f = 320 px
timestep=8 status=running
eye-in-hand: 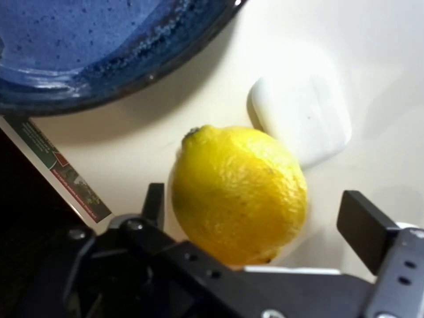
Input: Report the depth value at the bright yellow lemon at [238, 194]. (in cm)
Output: 14.4 centimeters
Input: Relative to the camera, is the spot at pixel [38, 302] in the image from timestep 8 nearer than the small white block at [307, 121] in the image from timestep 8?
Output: yep
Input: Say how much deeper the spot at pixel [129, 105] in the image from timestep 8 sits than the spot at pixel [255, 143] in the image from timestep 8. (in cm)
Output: 2.8 centimeters
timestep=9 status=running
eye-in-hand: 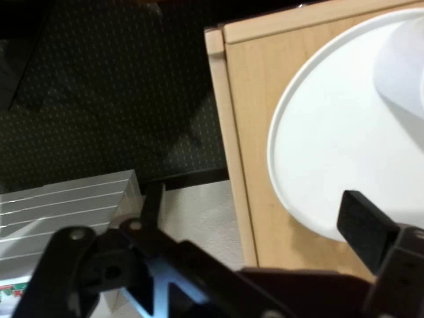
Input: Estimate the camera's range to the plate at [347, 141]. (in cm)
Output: 37.9 centimeters
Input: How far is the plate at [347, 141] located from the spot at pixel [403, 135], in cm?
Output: 6.1 centimeters
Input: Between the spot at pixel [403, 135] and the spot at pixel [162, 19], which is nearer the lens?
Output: the spot at pixel [403, 135]
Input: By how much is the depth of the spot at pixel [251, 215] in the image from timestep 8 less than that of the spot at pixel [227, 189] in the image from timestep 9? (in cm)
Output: 94.3 centimeters
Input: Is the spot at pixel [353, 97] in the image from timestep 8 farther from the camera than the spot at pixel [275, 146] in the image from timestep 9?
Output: nope
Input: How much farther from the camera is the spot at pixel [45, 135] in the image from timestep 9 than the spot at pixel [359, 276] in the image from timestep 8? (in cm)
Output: 93.1 centimeters
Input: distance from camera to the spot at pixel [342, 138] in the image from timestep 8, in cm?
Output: 18.8 centimeters
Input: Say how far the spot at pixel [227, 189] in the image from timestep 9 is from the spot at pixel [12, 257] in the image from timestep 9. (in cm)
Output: 64.1 centimeters
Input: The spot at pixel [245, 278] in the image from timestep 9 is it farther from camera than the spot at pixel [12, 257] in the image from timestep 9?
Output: nope
